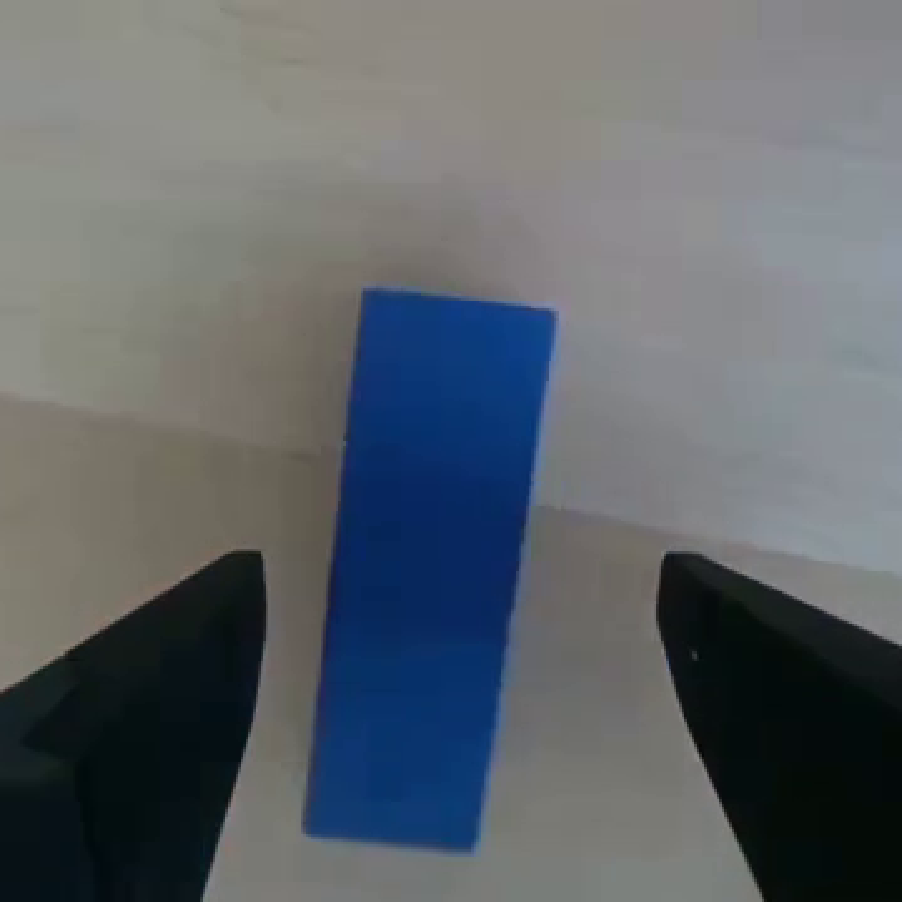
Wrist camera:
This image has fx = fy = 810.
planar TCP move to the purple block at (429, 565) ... Left 7 millimeters, then up 7 millimeters.
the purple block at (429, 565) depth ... 99 millimeters.
